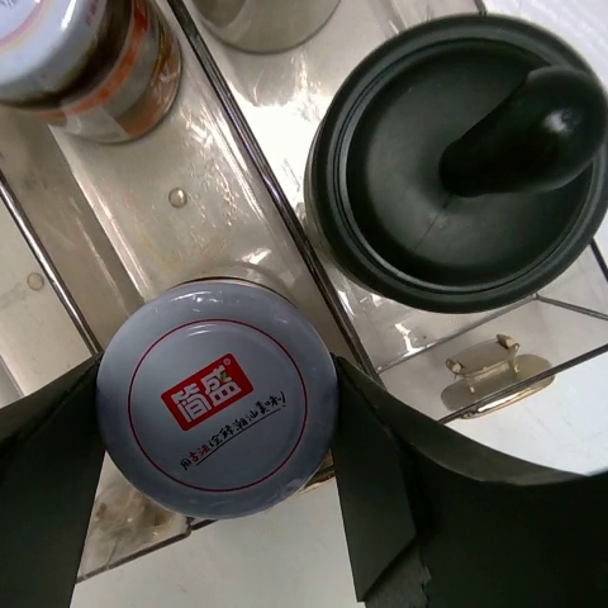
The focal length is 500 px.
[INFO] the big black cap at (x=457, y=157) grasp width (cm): 6.1
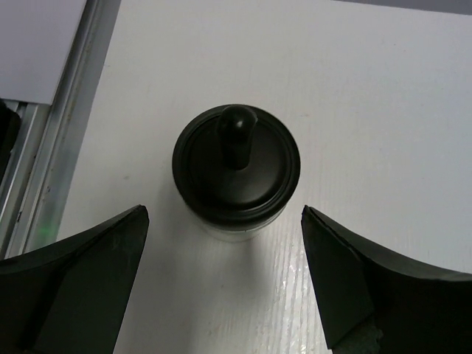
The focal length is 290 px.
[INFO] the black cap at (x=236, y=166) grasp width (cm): 6.2
